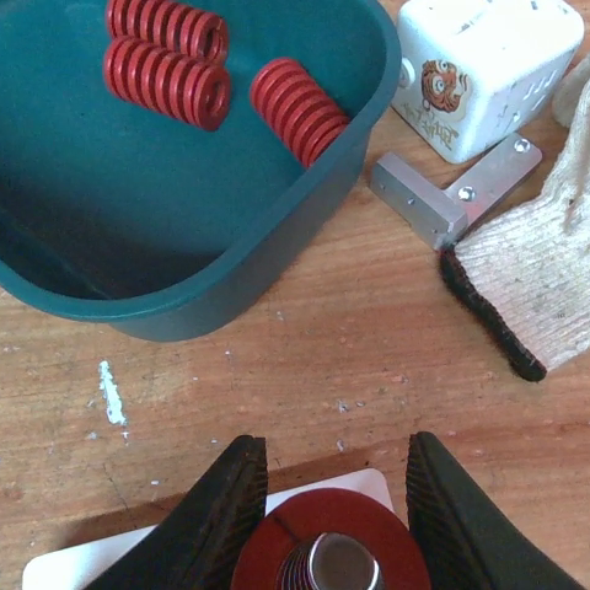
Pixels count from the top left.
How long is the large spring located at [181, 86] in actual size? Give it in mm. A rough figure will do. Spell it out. Fifty-seven millimetres.
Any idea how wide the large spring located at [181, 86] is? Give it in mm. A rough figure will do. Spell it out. Twenty-seven millimetres.
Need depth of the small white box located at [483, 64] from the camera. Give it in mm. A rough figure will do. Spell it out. One hundred eighty-one millimetres.
